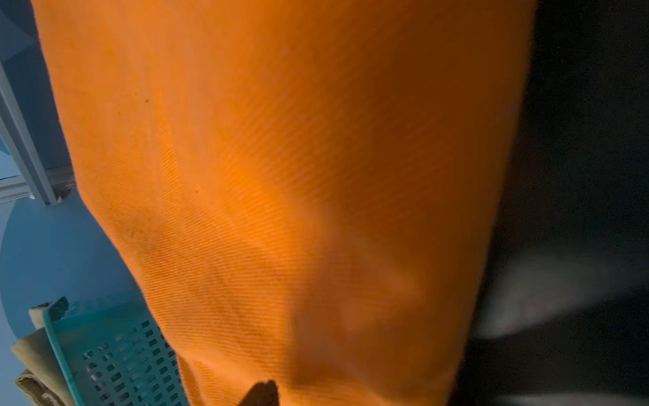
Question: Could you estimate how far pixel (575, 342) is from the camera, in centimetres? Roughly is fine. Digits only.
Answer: 6

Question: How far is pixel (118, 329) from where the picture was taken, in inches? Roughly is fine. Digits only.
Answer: 14

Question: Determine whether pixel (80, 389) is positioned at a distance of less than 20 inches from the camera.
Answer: yes

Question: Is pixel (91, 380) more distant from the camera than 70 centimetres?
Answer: no

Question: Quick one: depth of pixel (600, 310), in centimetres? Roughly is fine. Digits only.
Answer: 6

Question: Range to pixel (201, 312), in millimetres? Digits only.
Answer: 120

